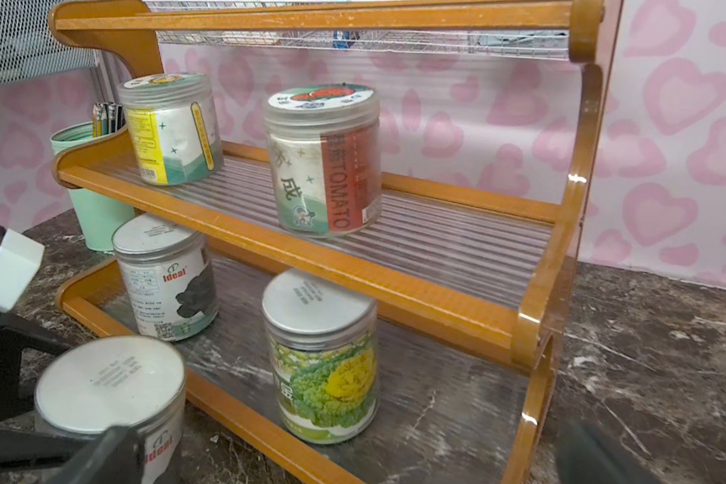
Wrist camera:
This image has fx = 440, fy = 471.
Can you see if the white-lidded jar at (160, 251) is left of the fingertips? Yes
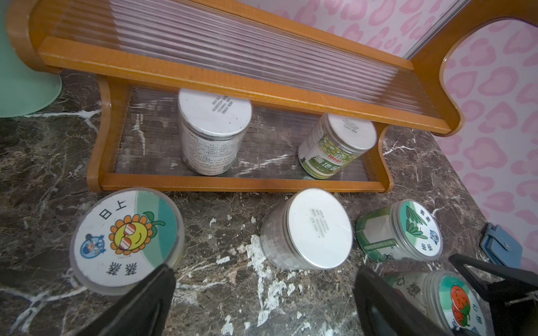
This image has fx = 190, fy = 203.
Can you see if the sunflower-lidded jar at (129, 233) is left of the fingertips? Yes
